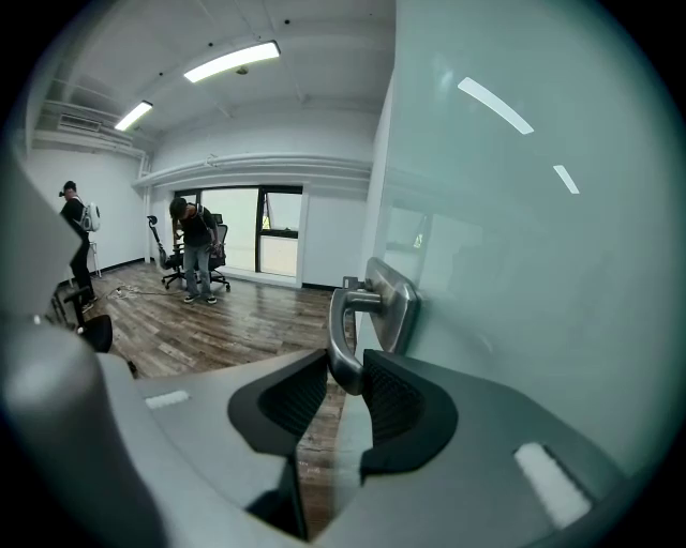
What's the range from the camera to the surface at (318,162)? roughly 1.97 m
What's the camera's distance to the surface at (371,149)? roughly 2.13 m
From this vantage point, how far off is the surface at (205,267)? roughly 1.80 m
Estimate, in the real 3D scene, the distance from the surface at (262,163) to the surface at (319,126). roughly 1.07 m
Which is the more distant of the surface at (258,271) and the surface at (319,126)? the surface at (258,271)
Checking: how far is the surface at (262,163) from my camera right now? roughly 2.01 m
How far does the surface at (302,122) lie from the point of view of this shot? roughly 2.02 m
